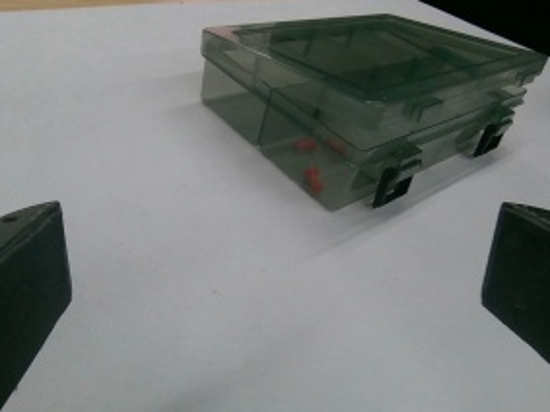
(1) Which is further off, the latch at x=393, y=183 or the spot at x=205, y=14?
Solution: My answer is the spot at x=205, y=14.
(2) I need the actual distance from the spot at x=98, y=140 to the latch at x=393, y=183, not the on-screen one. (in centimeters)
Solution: ~16.6 cm
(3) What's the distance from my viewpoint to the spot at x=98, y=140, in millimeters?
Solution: I'd say 229 mm.
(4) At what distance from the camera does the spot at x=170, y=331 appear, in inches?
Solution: That's 6.2 in.
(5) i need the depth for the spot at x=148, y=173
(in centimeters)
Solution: Somewhere near 22.0 cm.
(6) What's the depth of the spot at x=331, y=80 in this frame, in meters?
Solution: The depth is 0.214 m.
